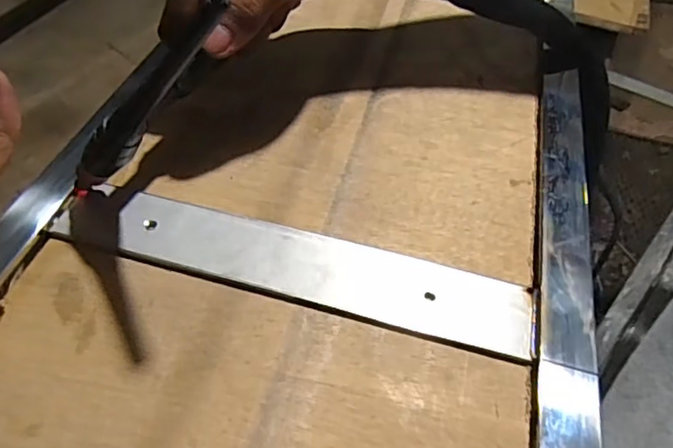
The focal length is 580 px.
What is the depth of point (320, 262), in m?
0.292
